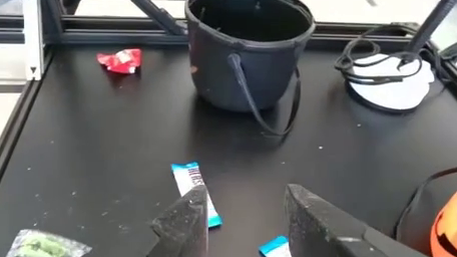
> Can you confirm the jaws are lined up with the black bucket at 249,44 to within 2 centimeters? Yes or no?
no
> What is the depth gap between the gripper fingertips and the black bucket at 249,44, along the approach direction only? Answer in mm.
296
